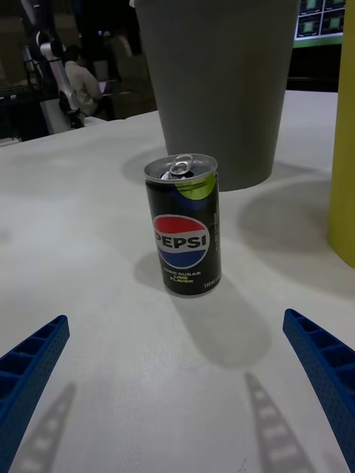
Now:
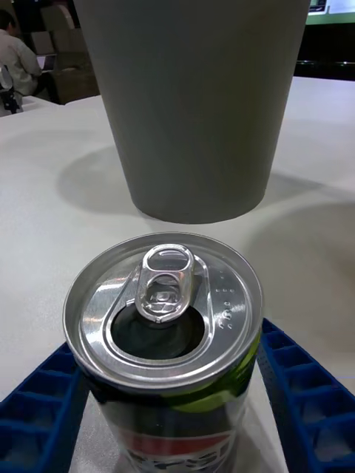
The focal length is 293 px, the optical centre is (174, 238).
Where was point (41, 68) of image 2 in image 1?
[102, 92]
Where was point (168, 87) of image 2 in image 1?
[196, 98]
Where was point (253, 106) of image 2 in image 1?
[251, 109]
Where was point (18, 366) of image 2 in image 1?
[101, 251]
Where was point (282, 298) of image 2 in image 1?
[264, 227]
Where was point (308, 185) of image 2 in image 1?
[305, 170]
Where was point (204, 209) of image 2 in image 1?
[221, 180]
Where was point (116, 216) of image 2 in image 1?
hidden
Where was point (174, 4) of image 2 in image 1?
[199, 52]
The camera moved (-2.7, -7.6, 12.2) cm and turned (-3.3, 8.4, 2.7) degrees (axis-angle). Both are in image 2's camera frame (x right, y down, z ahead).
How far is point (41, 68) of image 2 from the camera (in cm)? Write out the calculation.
Same point in image 1: (102, 92)
Lens distortion: too large to triangulate
Estimated depth ≈ 314.4 cm
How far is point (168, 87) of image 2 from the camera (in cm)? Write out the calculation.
Same point in image 1: (196, 98)
Lens distortion: small
Without the rotation = (196, 98) rotated by (3.3, -8.4, -2.7) degrees = (146, 77)
Parallax in x = 146 − 168 = -22 px
Pixels from centre = 146 − 174 = -28 px
Depth = (focal length × move right − pixels from centre × move ahead) / parallax = (293 × (-2.7) − (-28) × 12.2) / (-22) = (-791.1 − (-341.6)) / (-22) = -449.5 / (-22) = 20.4 cm
